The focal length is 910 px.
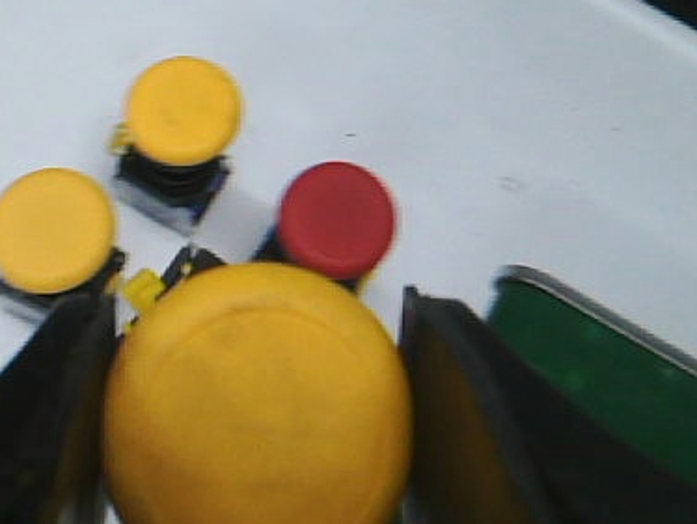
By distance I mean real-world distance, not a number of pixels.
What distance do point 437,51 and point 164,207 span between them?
5.68 inches

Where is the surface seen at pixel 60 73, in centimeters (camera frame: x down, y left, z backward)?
(-7.5, 11.6, -35.5)

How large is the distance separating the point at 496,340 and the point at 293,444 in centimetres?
2.7

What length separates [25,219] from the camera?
0.855 feet

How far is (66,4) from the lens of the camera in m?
0.363

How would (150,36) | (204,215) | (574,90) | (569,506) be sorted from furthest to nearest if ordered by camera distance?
(574,90) → (150,36) → (204,215) → (569,506)

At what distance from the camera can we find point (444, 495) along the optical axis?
0.356 feet

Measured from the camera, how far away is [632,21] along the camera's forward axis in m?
0.419

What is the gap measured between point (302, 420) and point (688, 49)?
367mm

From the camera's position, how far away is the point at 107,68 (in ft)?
1.181

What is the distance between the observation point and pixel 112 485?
0.358 ft

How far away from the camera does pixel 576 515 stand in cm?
7.7

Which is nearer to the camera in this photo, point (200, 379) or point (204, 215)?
point (200, 379)

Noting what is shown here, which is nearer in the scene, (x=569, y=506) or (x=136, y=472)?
(x=569, y=506)

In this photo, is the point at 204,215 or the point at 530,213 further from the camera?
the point at 530,213

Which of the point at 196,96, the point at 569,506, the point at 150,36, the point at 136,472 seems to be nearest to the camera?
the point at 569,506

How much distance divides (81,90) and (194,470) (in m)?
0.279

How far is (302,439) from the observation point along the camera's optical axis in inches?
4.30

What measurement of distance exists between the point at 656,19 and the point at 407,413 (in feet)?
1.167

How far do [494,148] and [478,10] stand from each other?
6.7cm

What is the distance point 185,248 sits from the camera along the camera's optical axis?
344 millimetres

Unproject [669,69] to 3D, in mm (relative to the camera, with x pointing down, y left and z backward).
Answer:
(-86, -142, -416)

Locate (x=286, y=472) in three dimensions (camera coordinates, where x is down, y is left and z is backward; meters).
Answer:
(0.024, 0.007, -0.108)
